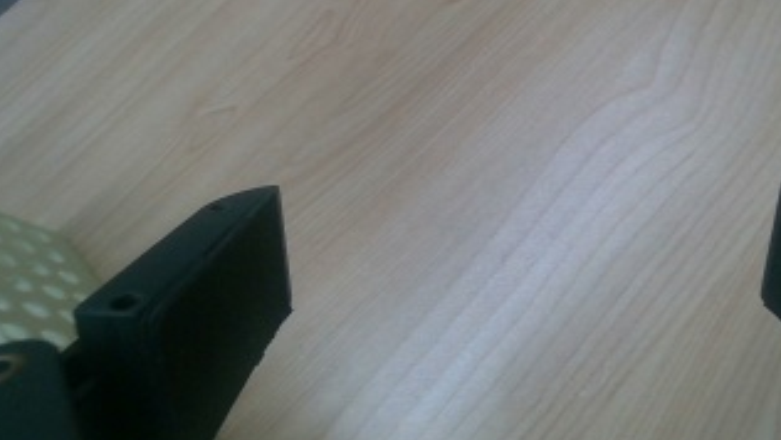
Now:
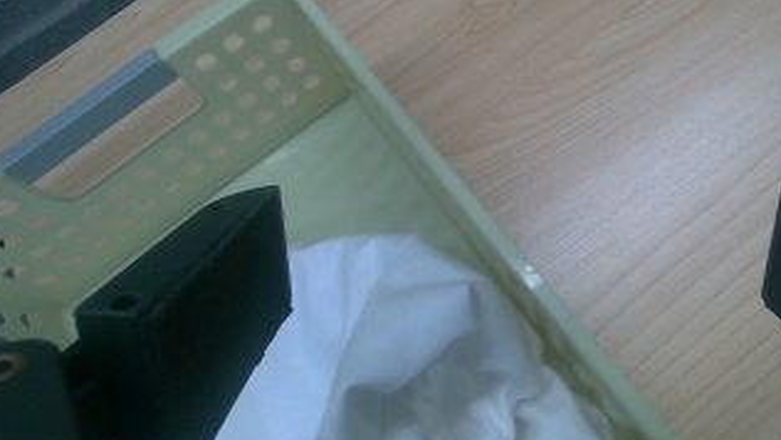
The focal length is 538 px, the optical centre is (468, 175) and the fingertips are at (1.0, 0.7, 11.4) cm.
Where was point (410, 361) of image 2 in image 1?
out of view
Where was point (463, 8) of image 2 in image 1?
[184, 121]
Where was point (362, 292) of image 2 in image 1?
out of view
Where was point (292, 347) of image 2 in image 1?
out of view
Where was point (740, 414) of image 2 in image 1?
out of view
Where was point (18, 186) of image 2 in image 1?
out of view
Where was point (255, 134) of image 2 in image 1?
out of view
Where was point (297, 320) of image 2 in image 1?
out of view
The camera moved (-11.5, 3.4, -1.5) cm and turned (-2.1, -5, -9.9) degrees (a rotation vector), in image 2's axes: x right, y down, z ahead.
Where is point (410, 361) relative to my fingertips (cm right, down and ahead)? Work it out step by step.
Match in image 1: out of view, so can't triangulate
Estimated depth: about 22.3 cm
Right of the camera = (x - centre x) * depth / focal length = (410 - 468) * 22.3 / 538 = -2.4 cm
Down from the camera = (y - centre y) * depth / focal length = (361 - 175) * 22.3 / 538 = 7.7 cm
Offset = (right, down, depth) - fingertips = (-2.4, 7.7, 22.3) - (1.0, 0.7, 11.4) = (-3.4, 7.0, 10.9) cm
Between the fingers? no
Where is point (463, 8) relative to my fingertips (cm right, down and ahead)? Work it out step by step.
Match in image 1: (184, 121)
Lens distortion: small
Without the rotation = (184, 121) rotated by (2.1, 5, 9.9) degrees = (254, 61)
Disparity in x = 254 - 463 = -209 px
Pixels from centre = 254 - 468 = -214 px
Depth = (focal length * move right - pixels from centre * move ahead) / disparity = (538 * (-11.5) - (-214) * (-1.5)) / (-209) = (-6187 - 321) / (-209) = -6508 / (-209) = 31.1 cm
Right of the camera = (x - centre x) * depth / focal length = (463 - 468) * 31.1 / 538 = -0.3 cm
Down from the camera = (y - centre y) * depth / focal length = (8 - 175) * 31.1 / 538 = -9.7 cm
Offset = (right, down, depth) - fingertips = (-0.3, -9.7, 31.1) - (1.0, 0.7, 11.4) = (-1.3, -10.4, 19.7) cm
Between the fingers? no
